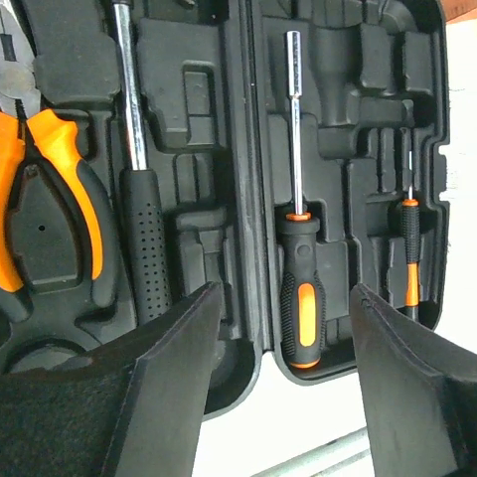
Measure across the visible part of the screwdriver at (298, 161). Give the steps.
True size ≈ 19.8 cm
Opposite edges: (295, 31), (304, 367)
Apparent size = √((304 - 295)² + (367 - 31)²) = 336 px
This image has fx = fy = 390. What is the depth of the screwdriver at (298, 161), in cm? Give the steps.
Depth = focal length · true size / apparent size = 390 · 19.8 / 336 = 23.0 cm
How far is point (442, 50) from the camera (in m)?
0.263
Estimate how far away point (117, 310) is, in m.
0.194
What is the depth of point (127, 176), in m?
0.186
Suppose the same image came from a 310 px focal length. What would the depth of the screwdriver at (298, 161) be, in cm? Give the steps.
Depth = focal length · true size / apparent size = 310 · 19.8 / 336 = 18.3 cm
